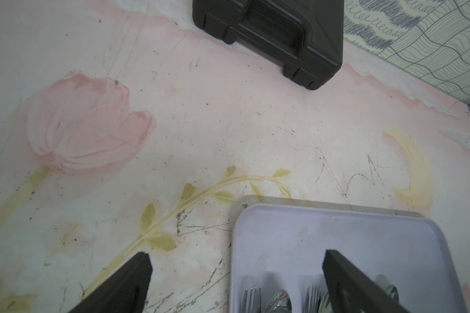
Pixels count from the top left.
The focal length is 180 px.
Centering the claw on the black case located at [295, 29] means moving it 88 mm to the right and 127 mm up.
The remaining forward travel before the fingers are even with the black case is 266 mm.
